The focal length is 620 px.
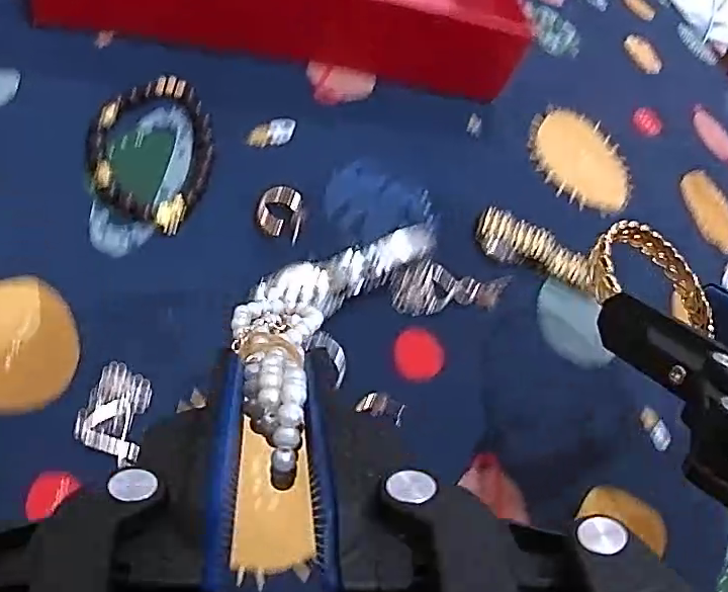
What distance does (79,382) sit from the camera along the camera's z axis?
187mm

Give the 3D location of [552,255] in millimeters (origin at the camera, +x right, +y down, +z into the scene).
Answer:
(87, -17, 278)

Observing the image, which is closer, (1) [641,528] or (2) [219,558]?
(2) [219,558]

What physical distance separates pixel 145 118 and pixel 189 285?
0.08m

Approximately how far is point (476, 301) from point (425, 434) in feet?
0.21

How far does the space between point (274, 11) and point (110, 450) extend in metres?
0.19

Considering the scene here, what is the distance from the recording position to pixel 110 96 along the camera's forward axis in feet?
0.79

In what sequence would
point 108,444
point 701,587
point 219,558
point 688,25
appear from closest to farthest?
point 219,558
point 108,444
point 701,587
point 688,25

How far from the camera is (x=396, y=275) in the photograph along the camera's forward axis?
0.820 feet

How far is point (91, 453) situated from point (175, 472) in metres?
0.12

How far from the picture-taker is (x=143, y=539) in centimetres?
7.1

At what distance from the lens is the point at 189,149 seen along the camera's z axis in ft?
0.80

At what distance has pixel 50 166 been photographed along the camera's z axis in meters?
0.22

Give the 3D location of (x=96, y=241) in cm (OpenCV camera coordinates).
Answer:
(-9.7, -1.8, 21.1)

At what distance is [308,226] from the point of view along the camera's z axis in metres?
0.25

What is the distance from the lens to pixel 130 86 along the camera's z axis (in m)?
0.25

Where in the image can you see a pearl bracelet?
[279,372]

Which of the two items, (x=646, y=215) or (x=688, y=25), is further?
(x=688, y=25)
